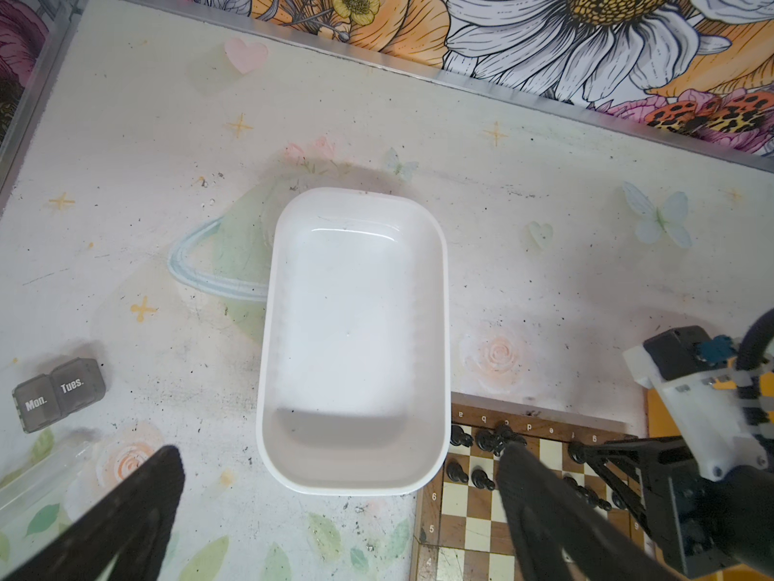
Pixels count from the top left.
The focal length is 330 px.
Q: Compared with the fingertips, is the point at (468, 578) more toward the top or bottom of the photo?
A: bottom
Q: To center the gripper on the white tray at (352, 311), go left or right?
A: right
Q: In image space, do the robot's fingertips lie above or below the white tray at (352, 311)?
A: below
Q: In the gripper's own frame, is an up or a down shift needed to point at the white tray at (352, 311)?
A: down
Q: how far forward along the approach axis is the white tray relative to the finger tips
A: 23.8 cm
